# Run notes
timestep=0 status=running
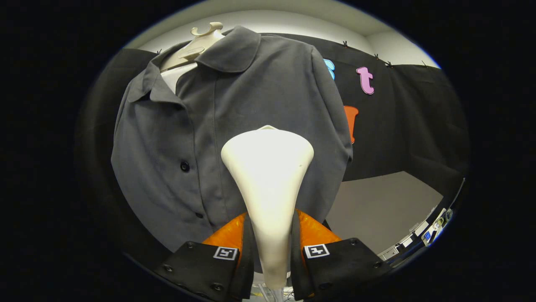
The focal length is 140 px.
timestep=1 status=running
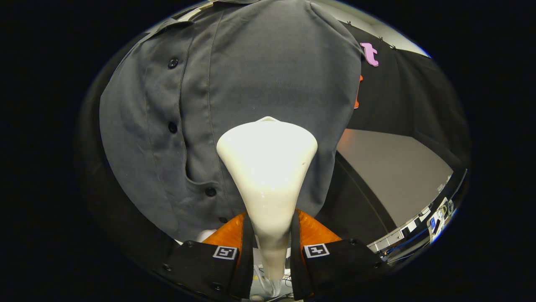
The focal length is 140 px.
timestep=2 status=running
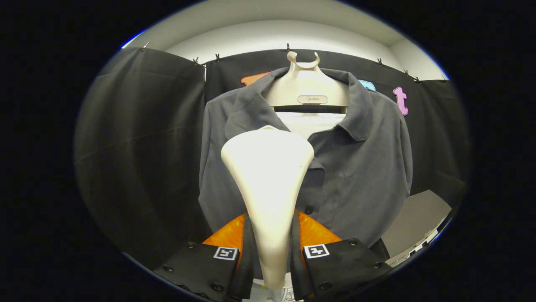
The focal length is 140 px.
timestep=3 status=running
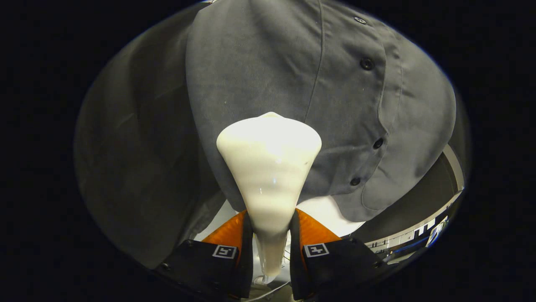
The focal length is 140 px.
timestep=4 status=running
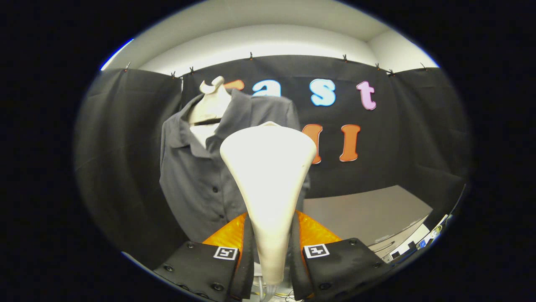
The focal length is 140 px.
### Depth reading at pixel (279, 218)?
106 mm

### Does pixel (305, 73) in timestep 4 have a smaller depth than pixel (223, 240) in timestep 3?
nope

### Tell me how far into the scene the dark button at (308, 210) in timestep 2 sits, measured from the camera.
203 mm

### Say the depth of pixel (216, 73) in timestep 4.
770 mm

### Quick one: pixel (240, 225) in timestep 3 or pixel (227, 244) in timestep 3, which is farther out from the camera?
pixel (240, 225) in timestep 3

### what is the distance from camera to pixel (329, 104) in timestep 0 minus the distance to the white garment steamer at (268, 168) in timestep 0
36 mm

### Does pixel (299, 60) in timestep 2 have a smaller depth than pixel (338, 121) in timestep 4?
yep

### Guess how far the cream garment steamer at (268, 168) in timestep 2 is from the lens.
123 mm

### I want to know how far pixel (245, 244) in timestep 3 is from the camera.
72 mm

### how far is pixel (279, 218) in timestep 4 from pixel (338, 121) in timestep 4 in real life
952 mm

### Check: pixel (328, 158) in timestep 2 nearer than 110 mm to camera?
nope

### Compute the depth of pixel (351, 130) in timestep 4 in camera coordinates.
875 mm

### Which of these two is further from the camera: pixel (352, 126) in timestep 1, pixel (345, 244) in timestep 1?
pixel (352, 126) in timestep 1

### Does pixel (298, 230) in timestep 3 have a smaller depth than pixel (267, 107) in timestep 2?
yep

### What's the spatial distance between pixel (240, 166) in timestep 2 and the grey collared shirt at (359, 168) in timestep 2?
195 mm

